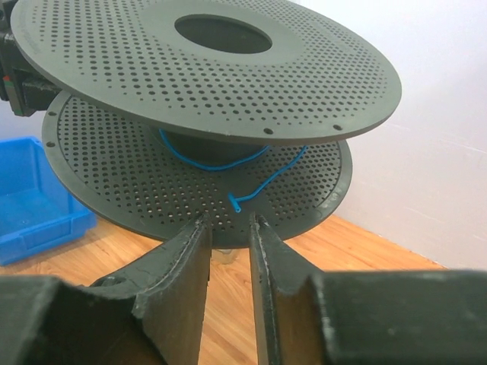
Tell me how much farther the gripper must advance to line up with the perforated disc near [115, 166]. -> ~3.2 cm
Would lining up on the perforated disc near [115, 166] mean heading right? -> no
